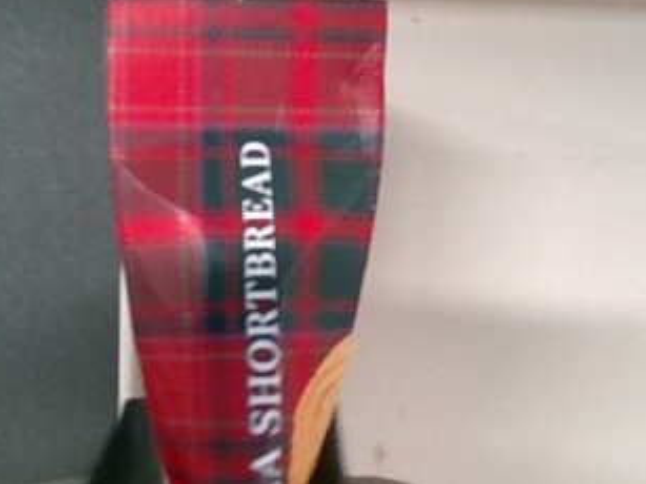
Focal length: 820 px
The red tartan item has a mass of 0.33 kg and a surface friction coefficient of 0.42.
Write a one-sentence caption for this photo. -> A red tartan shortbread package stands out against a pale surface and a dark grey area.
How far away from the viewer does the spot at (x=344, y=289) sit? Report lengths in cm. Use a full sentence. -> Measured from the camera, the spot at (x=344, y=289) is 11.3 cm away.
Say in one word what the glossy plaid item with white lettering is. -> Package
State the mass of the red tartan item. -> The red tartan item has a mass of 0.33 kg.
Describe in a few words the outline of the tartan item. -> Long, narrowing toward the bottom
